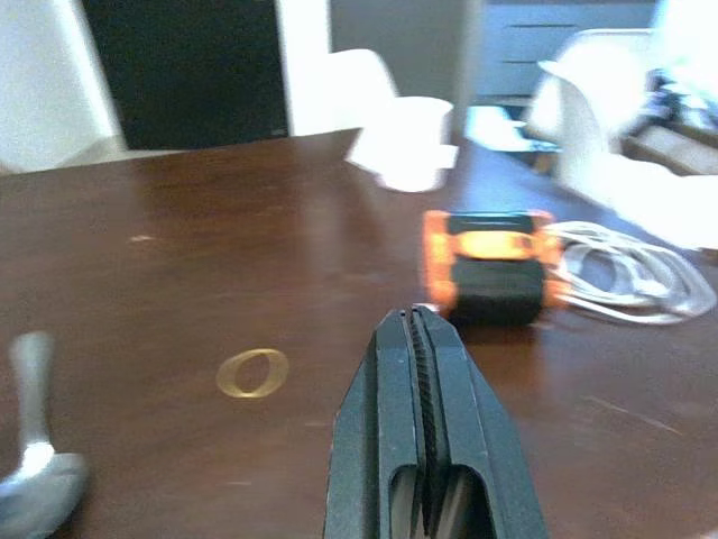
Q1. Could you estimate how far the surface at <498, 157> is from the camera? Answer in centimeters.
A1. Approximately 63.1 centimeters.

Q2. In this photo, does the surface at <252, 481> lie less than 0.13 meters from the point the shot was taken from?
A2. No

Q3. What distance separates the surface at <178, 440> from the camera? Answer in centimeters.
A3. The surface at <178, 440> sits about 25.2 centimeters away.

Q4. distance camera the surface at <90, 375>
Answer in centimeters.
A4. About 29.8 centimeters from the camera.

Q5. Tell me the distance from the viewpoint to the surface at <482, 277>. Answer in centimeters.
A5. The camera is 29.6 centimeters from the surface at <482, 277>.

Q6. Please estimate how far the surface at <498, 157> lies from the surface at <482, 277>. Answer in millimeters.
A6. About 386 millimeters apart.

